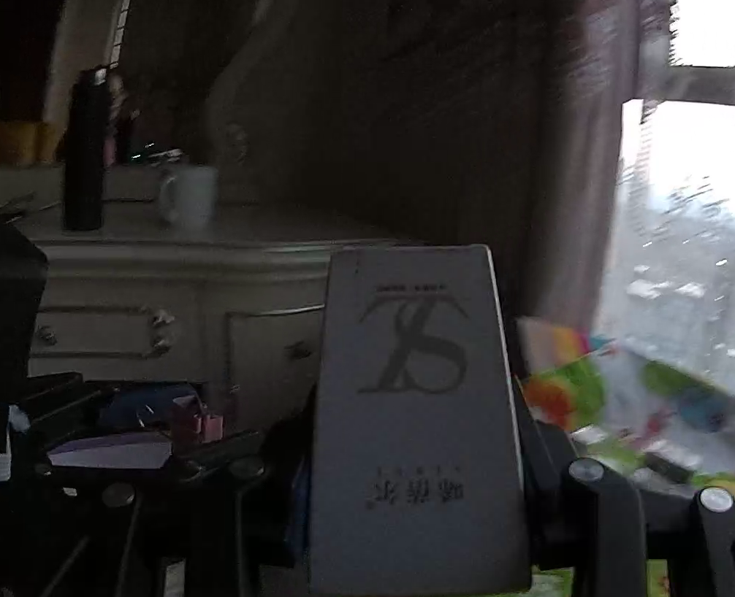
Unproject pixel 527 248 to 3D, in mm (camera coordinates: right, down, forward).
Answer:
(228, -71, 611)

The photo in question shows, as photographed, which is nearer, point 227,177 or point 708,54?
point 708,54

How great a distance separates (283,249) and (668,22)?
761mm

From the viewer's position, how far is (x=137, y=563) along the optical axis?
0.06 meters

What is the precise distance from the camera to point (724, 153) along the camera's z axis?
1.749 feet

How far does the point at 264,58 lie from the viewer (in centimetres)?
88.6

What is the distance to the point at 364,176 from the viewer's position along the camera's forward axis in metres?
1.02

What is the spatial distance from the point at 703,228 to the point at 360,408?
75.8 cm

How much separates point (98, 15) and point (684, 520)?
3.27m

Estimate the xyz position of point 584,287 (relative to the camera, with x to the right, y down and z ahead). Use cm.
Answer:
(33.9, -1.5, 64.8)

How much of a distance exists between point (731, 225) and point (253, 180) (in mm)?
960

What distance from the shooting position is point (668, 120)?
0.62 metres

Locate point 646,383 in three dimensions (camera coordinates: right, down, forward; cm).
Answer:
(45.5, 14.9, 62.9)

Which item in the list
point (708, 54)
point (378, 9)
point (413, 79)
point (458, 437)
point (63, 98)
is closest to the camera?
point (458, 437)

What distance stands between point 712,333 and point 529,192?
0.40m

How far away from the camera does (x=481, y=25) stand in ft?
2.04

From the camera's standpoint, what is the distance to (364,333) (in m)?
0.10

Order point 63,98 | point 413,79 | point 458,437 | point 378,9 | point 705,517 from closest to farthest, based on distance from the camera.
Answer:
point 705,517, point 458,437, point 413,79, point 378,9, point 63,98

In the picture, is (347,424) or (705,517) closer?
(705,517)

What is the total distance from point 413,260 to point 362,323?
2.2 cm

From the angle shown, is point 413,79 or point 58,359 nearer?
point 58,359

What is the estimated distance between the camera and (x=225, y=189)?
950 millimetres

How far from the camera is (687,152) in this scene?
598 millimetres
